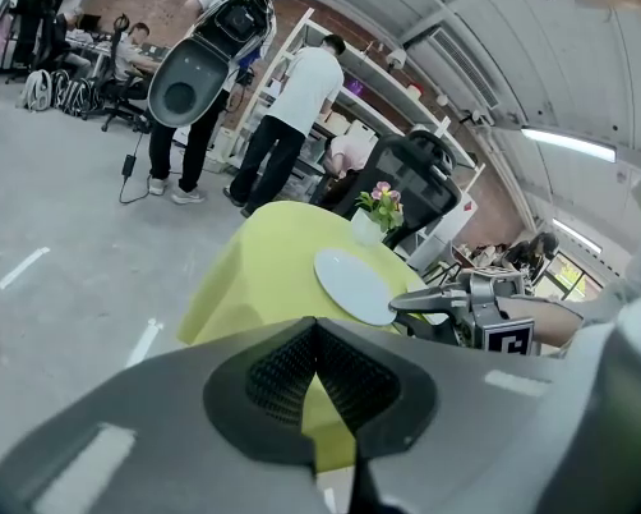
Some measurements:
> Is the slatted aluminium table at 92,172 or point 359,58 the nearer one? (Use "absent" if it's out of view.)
absent
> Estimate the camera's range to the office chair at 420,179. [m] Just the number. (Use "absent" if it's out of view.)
0.73
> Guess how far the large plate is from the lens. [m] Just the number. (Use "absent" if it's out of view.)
0.29
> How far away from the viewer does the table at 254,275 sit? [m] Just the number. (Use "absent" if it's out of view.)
0.21
